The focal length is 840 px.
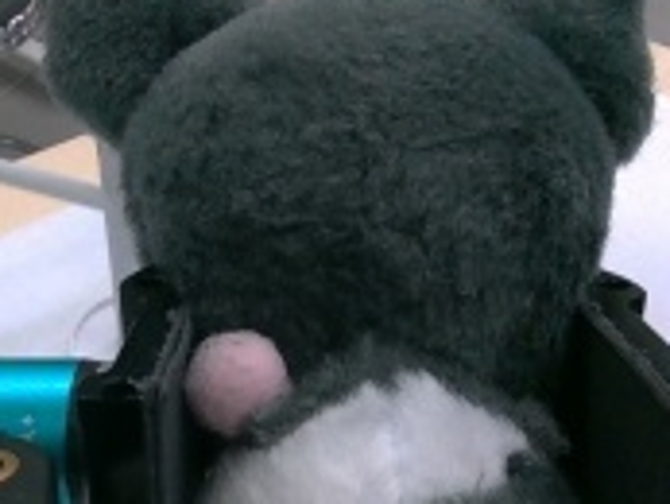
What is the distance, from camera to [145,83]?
3.68 inches

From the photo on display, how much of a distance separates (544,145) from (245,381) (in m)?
0.035

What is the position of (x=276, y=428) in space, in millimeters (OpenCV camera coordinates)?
(-5, 16, 76)

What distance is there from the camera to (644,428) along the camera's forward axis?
3.03 inches

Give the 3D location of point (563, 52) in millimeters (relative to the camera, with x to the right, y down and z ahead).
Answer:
(25, -22, 96)

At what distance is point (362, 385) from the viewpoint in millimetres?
76

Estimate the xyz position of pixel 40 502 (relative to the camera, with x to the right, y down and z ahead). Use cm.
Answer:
(-2.2, 1.9, 6.2)

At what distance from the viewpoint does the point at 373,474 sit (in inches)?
2.87

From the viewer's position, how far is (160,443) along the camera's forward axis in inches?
2.89

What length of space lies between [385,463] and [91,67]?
0.055 meters

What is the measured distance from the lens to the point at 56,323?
0.342 metres

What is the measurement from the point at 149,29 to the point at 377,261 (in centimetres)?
4.0

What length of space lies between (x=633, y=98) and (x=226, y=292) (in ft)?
0.168

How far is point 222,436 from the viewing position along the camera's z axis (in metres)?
0.079

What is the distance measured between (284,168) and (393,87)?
0.49 inches

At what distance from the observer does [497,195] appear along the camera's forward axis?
3.07 inches

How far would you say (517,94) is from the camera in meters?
0.080

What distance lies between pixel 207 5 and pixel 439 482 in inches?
2.25
